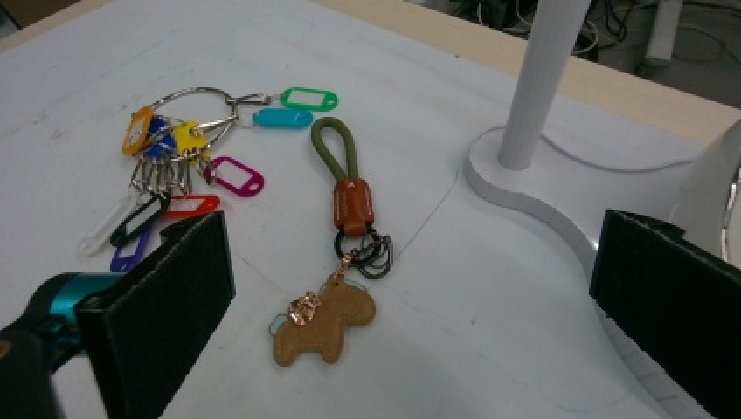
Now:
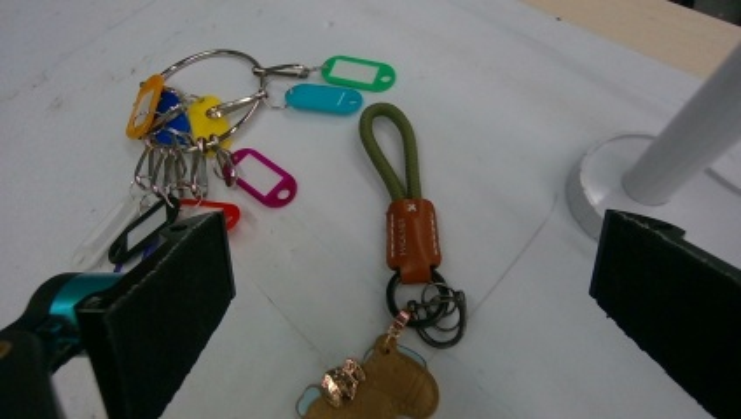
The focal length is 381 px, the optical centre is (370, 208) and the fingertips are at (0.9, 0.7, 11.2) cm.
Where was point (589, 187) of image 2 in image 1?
[476, 162]
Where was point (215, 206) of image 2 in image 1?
[199, 198]
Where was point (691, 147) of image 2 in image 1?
[524, 121]
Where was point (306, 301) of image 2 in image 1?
[274, 259]
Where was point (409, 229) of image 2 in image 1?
[349, 199]
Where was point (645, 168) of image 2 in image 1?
[508, 144]
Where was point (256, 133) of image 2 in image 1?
[230, 145]
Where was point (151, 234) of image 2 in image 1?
[147, 220]
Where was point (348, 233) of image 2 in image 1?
[305, 209]
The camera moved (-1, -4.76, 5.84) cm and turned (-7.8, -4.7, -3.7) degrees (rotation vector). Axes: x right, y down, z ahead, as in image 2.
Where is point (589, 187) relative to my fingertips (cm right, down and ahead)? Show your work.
Same point in image 1: (476, 162)
Lens distortion: small
With the camera's turn undone = (476, 162) rotated by (7.8, 4.7, 3.7) degrees = (518, 115)
Parallax in y = 115 − 187 = -72 px
Pixels from centre = 115 − 208 = -93 px
Depth = (focal length × move down − pixels from centre × move ahead) / parallax = (381 × (-4.76) − (-93) × 5.84) / (-72) = (-1813.56 − (-543.12)) / (-72) = -1270.44 / (-72) = 17.6 cm
Right of the camera = (x − centre x) × depth / focal length = (589 − 370) × 17.6 / 381 = 10.1 cm
Down from the camera = (y − centre y) × depth / focal length = (187 − 208) × 17.6 / 381 = -1.0 cm
From the fingertips = (right, down, depth) − fingertips = (10.1, -1.0, 17.6) − (0.9, 0.7, 11.2) = (9.2, -1.7, 6.4) cm
Is that point where the fingertips would close? no
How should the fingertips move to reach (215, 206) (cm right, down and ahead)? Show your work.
Same point in image 1: (199, 198)
Lens distortion: small
With the camera's turn undone = (199, 198) rotated by (7.8, 4.7, 3.7) degrees = (236, 137)
Parallax in y = 137 − 206 = -69 px
Pixels from centre = 137 − 208 = -71 px
Depth = (focal length × move down − pixels from centre × move ahead) / parallax = (381 × (-4.76) − (-71) × 5.84) / (-69) = (-1813.56 − (-414.64)) / (-69) = -1398.92 / (-69) = 20.3 cm
Right of the camera = (x − centre x) × depth / focal length = (215 − 370) × 20.3 / 381 = -8.3 cm
Down from the camera = (y − centre y) × depth / focal length = (206 − 208) × 20.3 / 381 = -0.1 cm
From the fingertips = (right, down, depth) − fingertips = (-8.3, -0.1, 20.3) − (0.9, 0.7, 11.2) = (-9.2, -0.8, 9.1) cm
Is that point where the fingertips would close? no
